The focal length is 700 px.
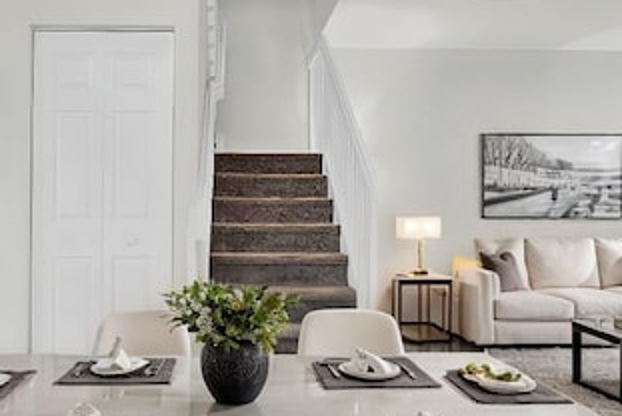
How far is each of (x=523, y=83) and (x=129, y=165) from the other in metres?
4.79

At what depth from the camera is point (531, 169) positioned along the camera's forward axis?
7343 millimetres

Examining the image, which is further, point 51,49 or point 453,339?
point 453,339

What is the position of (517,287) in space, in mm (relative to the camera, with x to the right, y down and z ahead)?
(1829, 710, 6491)

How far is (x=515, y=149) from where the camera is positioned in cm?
732

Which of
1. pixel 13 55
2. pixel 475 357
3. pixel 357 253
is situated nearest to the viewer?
pixel 475 357

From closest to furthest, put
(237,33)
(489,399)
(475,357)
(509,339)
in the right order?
(489,399) < (475,357) < (509,339) < (237,33)

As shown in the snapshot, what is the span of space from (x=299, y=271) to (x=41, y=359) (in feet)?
9.76

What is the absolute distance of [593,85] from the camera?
24.6 feet

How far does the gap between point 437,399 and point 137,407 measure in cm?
79

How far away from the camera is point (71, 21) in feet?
12.9

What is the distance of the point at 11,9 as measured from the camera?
390cm

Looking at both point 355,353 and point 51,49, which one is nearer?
point 355,353

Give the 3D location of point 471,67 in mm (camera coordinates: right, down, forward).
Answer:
(1610, -1436, 7351)

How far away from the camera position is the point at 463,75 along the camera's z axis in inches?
289

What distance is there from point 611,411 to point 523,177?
3.49m

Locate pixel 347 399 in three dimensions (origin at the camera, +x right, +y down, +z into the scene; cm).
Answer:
(9, 51, 188)

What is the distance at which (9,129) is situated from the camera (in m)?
3.89

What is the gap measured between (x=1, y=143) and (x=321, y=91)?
323cm

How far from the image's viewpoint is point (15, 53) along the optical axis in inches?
153

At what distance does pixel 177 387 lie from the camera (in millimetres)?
1965

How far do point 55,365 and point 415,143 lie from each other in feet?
18.1

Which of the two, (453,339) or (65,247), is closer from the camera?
(65,247)
